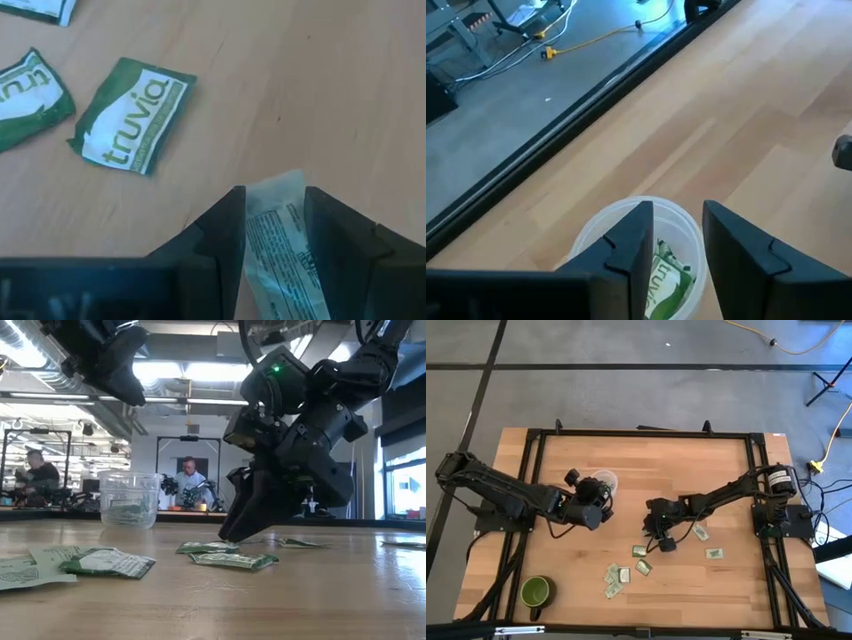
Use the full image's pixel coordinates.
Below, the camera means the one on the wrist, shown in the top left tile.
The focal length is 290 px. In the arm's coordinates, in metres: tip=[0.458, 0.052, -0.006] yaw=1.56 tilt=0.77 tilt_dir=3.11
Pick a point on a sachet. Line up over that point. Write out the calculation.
Sachet: pixel (275, 233)
Spot straight below the gripper: (273, 208)
Gap right in the image ≈ 0.000 m
Gap up in the image ≈ -0.010 m
Image right, in the arm's axes = (cos(yaw), sin(yaw)) = (cos(1.56), sin(1.56)) = (0.011, 1.000)
Image up, in the arm's axes = (-sin(yaw), cos(yaw)) = (-1.000, 0.011)
Move = gap right × image right + gap up × image up = 0.000 × (0.011, 1.000) + (-0.010) × (-1.000, 0.011) = (0.010, 0.000) m
New position = tip + move = (0.458, 0.052) + (0.010, 0.000) = (0.468, 0.052) m
Distance to move = √(0.010² + 0.000²) = 0.010 m
Already lined up (within 0.02 m)? 0.010 < 0.02, so yes
